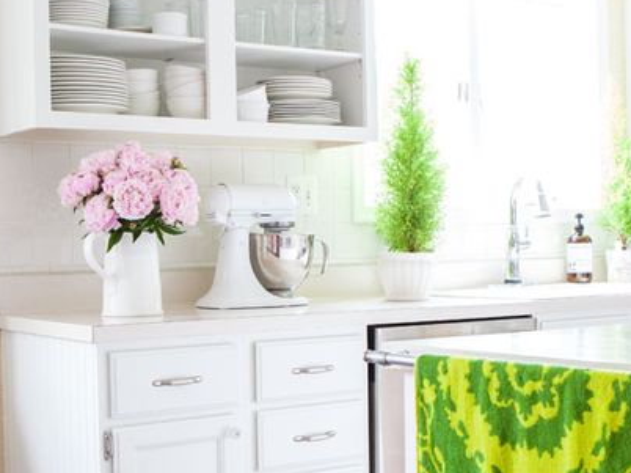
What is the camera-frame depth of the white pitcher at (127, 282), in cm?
288.3
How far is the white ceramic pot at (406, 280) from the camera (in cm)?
357.6
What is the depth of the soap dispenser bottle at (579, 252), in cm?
450.4
